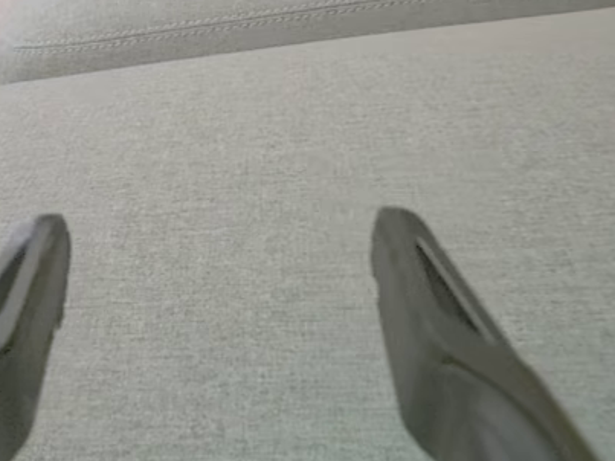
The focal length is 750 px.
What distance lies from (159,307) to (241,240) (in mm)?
39

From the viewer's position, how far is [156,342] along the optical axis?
22.3 cm

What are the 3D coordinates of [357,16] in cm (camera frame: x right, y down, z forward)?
(3.6, -15.8, 55.2)

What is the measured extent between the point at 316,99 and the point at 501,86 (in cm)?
7.9

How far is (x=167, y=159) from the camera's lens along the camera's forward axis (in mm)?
303

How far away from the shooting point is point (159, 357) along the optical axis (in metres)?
0.219

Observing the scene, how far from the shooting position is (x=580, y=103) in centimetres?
31.4

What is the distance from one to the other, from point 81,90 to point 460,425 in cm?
34.9

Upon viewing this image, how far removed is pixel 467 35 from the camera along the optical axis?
392 mm

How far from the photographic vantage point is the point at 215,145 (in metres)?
0.309

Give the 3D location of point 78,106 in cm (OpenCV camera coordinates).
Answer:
(-11.5, -6.2, 36.3)

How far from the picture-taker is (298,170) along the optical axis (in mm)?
287

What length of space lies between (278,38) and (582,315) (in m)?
0.391

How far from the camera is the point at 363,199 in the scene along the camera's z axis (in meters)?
0.269

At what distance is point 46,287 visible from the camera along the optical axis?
92mm

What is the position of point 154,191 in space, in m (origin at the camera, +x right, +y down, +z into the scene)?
(-0.059, -0.015, 0.284)

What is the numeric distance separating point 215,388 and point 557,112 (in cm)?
18.4
